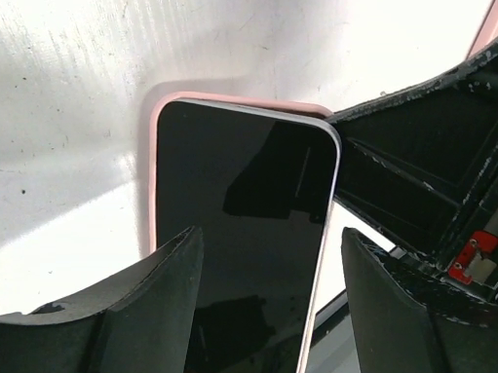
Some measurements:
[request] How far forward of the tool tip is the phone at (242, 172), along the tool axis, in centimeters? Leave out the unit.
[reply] 2.2
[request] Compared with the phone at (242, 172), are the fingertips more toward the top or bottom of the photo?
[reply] bottom
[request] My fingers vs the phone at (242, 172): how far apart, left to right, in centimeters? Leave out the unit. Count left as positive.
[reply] 1.2
